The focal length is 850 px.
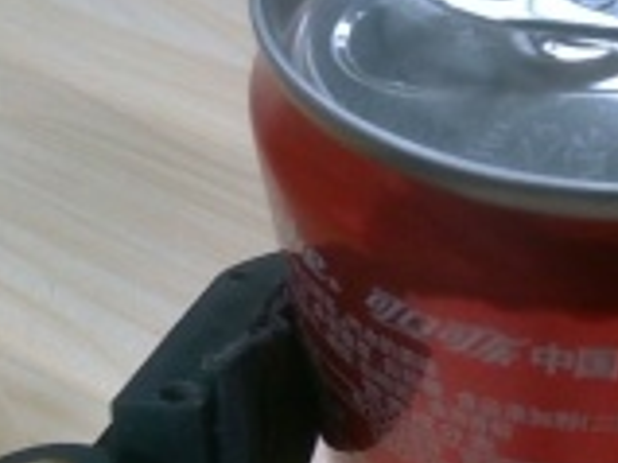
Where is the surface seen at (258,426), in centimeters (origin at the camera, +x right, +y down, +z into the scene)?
(-0.4, 1.8, 7.9)

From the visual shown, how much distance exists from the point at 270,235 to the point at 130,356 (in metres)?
0.054

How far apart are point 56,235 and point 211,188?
4.8 cm

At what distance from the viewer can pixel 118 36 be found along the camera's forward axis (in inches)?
13.98

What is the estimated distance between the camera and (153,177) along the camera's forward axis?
288 mm

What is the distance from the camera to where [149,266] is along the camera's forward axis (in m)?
0.259

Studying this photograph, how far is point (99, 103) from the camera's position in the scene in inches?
12.69

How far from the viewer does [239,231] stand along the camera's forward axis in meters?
0.265

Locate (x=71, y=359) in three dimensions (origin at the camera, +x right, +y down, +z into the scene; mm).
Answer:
(-60, 34, 237)

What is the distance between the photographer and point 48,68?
34.3 centimetres

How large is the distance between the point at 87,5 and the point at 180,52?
5.9 centimetres

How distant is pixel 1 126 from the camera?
319mm

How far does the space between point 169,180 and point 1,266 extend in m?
0.055

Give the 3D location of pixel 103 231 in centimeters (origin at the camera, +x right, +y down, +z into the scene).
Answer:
(-6.0, 0.0, 27.3)

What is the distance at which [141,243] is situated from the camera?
267 millimetres

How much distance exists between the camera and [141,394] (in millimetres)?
72
